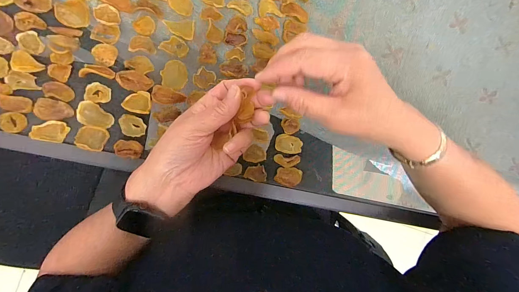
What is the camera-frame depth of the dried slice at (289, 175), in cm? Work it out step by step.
Edges: (274, 177), (302, 177)
Physical span parallel to the image plane ≈ 3.6 cm
Span in the image = 302 - 274 = 28 px
Focal length ≈ 250 px
Distance from the camera = focal length · physical span / span in the image = 250 · 3.6 / 28 = 32.1 cm
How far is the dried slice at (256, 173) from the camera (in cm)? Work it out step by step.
Edges: (243, 173), (266, 173)
Physical span parallel to the image plane ≈ 3.0 cm
Span in the image = 266 - 243 = 23 px
Distance from the camera = focal length · physical span / span in the image = 250 · 3.0 / 23 = 32.6 cm
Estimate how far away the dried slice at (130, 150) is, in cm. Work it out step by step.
Edges: (113, 146), (143, 151)
Physical span parallel to the image plane ≈ 3.5 cm
Span in the image = √((143 - 113)² + (151 - 146)²) = 30 px
Distance from the camera = focal length · physical span / span in the image = 250 · 3.5 / 30 = 29.2 cm
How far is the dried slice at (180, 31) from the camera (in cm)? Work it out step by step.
Edges: (162, 22), (194, 22)
Physical span parallel to the image plane ≈ 3.8 cm
Span in the image = 194 - 162 = 32 px
Distance from the camera = focal length · physical span / span in the image = 250 · 3.8 / 32 = 29.7 cm
